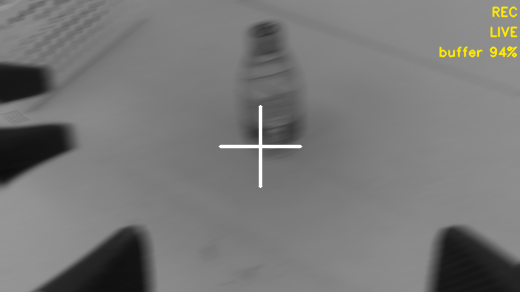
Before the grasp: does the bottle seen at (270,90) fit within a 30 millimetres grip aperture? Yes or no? No.
